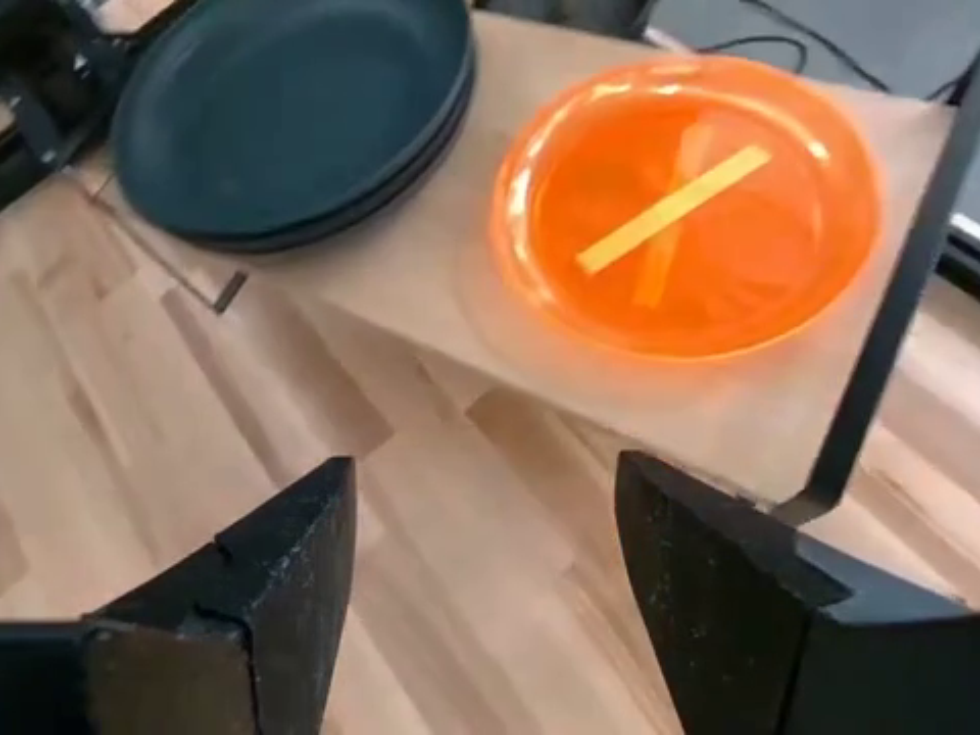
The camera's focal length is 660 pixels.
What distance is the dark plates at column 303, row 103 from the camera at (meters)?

Around 0.352 meters

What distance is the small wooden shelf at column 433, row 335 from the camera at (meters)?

Around 0.304 meters

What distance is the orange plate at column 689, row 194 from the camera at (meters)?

Around 0.297 meters

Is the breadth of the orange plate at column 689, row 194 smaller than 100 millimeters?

No

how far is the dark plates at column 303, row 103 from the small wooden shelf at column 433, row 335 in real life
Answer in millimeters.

Around 152 millimeters

